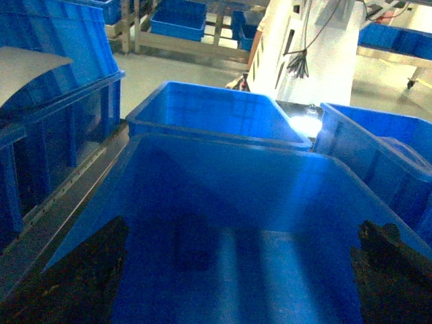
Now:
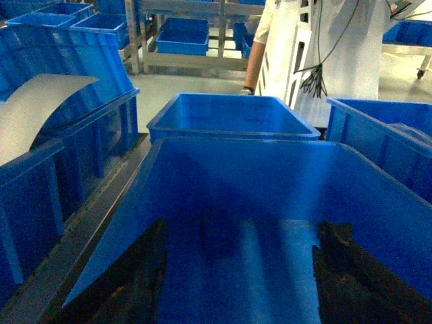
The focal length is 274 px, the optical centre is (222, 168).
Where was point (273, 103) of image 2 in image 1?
[264, 102]
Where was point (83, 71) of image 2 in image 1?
[58, 47]
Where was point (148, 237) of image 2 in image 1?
on the gripper
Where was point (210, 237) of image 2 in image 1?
[184, 248]
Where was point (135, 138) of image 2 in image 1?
[117, 124]
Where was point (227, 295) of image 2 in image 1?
[196, 313]
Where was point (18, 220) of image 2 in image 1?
out of view
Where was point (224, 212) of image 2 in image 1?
[202, 220]
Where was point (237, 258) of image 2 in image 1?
[212, 270]
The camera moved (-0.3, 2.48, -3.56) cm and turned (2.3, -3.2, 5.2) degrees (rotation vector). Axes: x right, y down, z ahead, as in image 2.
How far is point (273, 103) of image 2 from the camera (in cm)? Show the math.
In image 1: (264, 102)
Lens distortion: small
Corrected for the turn = (264, 102) rotated by (-2.3, 3.2, -5.2) degrees = (274, 109)
Parallax in y = 109 - 103 = 6 px, too small to triangulate
Depth: about 86.7 cm
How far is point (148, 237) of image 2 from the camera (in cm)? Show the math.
In image 1: it moves with the camera, so can't triangulate
Depth: about 8.5 cm
